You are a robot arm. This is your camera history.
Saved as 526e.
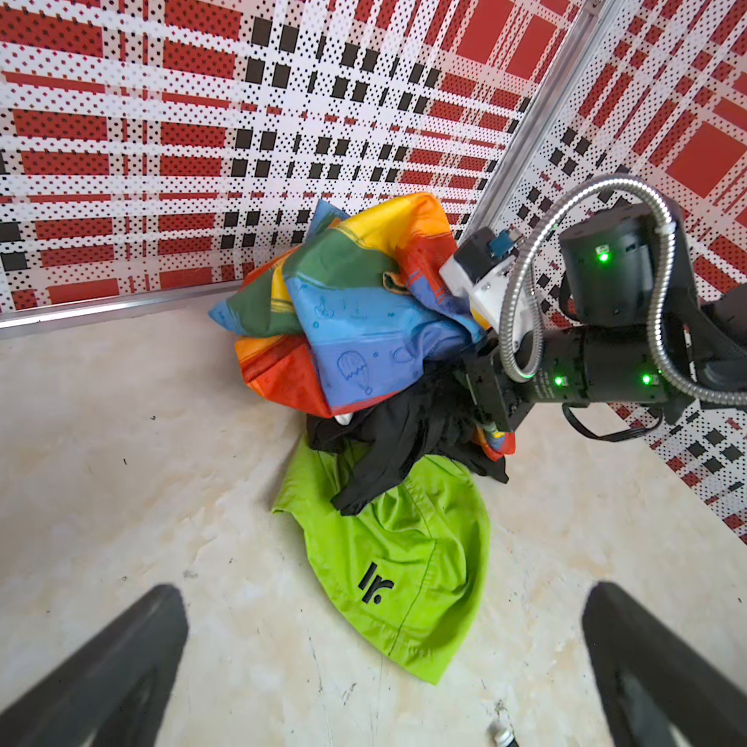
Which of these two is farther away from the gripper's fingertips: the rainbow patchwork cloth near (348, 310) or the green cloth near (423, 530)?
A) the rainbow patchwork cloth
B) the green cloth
B

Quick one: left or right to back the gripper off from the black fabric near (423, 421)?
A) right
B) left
B

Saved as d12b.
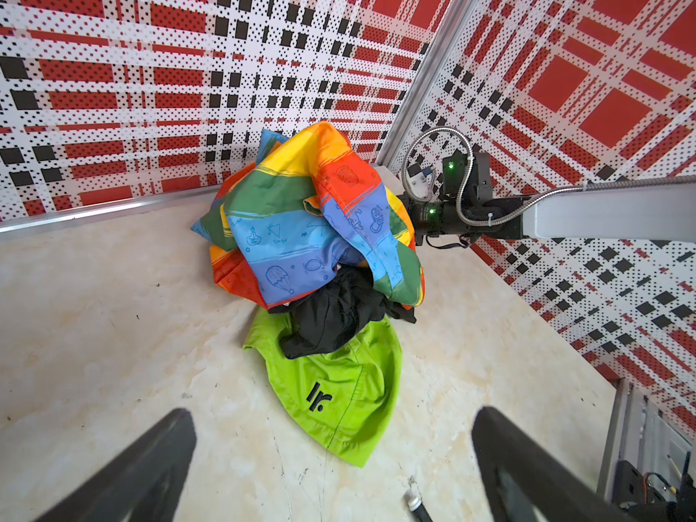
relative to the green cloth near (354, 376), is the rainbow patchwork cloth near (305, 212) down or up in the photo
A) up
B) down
A

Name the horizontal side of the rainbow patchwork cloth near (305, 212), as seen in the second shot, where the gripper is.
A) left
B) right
B

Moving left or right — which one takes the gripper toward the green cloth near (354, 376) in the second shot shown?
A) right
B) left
A

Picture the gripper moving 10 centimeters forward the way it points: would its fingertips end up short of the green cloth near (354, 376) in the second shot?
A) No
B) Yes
B

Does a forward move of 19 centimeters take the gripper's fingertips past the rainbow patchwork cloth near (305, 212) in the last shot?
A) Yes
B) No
B

